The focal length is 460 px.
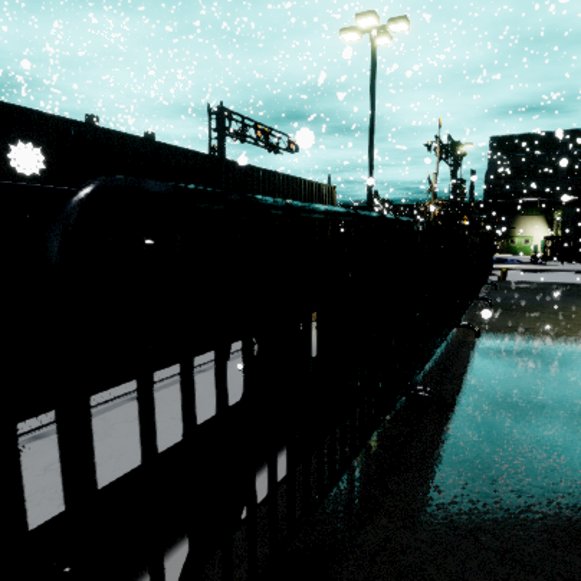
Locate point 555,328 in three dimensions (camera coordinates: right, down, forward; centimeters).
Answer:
(262, 38, 451)

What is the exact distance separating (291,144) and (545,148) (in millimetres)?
43014

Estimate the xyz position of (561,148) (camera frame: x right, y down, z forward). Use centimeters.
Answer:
(3301, -1709, 5706)

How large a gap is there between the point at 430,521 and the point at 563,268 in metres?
38.0

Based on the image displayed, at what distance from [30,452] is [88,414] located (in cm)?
579

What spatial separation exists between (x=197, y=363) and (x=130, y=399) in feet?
6.18

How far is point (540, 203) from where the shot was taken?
189ft

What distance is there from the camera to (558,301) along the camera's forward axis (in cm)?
641

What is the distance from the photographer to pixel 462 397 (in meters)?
2.57

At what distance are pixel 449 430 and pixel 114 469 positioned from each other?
4042 millimetres

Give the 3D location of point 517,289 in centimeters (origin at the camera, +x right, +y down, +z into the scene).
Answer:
(385, 0, 780)

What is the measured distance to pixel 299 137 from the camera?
5.98 feet

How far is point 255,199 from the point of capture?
0.89m

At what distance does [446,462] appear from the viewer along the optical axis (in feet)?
5.97

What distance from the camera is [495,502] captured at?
1.53 meters

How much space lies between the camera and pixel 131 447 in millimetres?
5424

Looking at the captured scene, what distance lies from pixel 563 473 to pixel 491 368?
1460mm

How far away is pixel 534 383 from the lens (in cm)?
282
